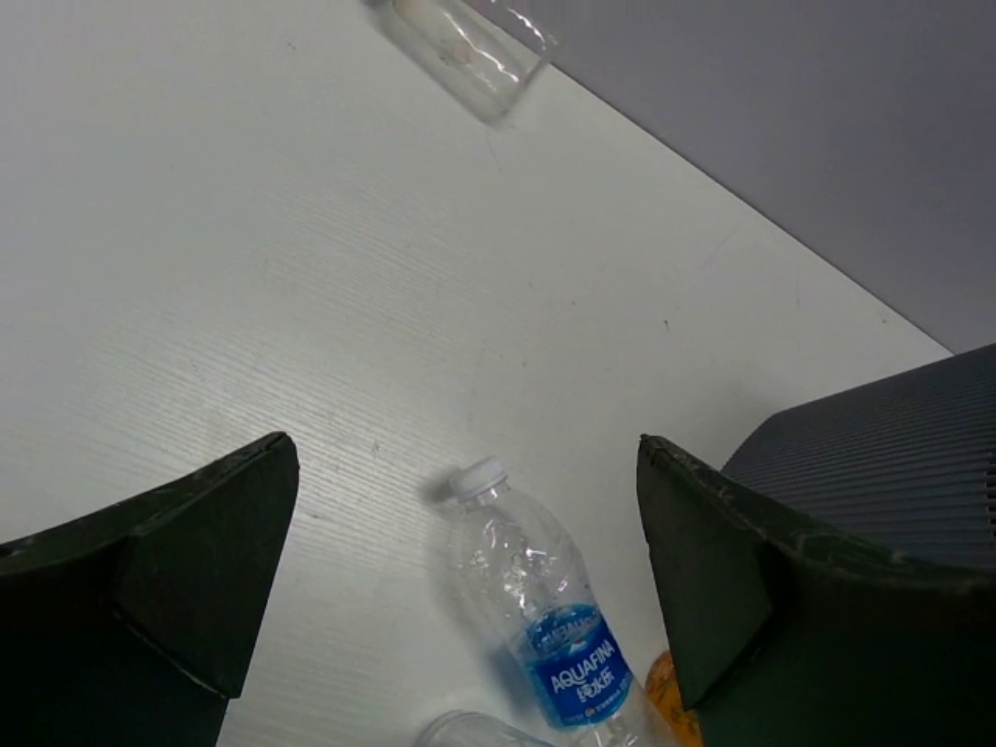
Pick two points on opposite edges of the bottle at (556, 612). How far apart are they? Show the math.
True span ≈ 5.8 cm
Edge pixels: (503, 639), (592, 594)
Apparent span = √((592 - 503)² + (639 - 594)²) = 100 px
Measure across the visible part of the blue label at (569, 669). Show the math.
True span ≈ 5.0 cm
Edge pixels: (534, 685), (618, 648)
Apparent span = √((618 - 534)² + (685 - 648)²) = 92 px
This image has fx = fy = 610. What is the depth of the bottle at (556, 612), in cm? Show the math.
Distance from the camera = focal length × true span / apparent span = 610 × 5.8 / 100 = 35.4 cm
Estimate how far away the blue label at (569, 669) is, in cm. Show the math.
Distance from the camera = focal length × true span / apparent span = 610 × 5.0 / 92 = 33.2 cm
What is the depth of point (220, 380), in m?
0.329
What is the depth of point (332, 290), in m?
0.371
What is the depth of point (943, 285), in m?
0.596
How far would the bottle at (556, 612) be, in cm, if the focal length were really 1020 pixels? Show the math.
Distance from the camera = focal length × true span / apparent span = 1020 × 5.8 / 100 = 59.2 cm
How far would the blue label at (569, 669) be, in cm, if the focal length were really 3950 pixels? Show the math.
Distance from the camera = focal length × true span / apparent span = 3950 × 5.0 / 92 = 214.7 cm
